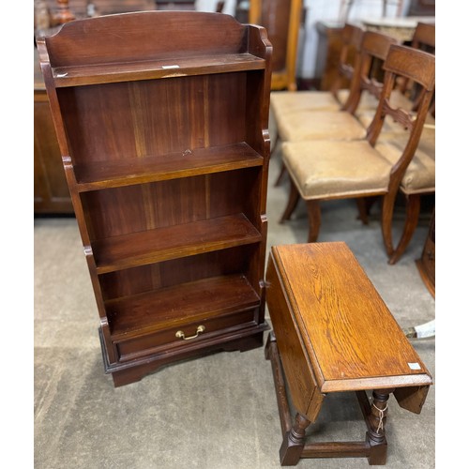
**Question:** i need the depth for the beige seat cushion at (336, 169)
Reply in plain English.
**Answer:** It's roughly 8.2 ft from the lens.

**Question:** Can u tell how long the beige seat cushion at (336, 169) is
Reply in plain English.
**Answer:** Estimated 1.4 ft.

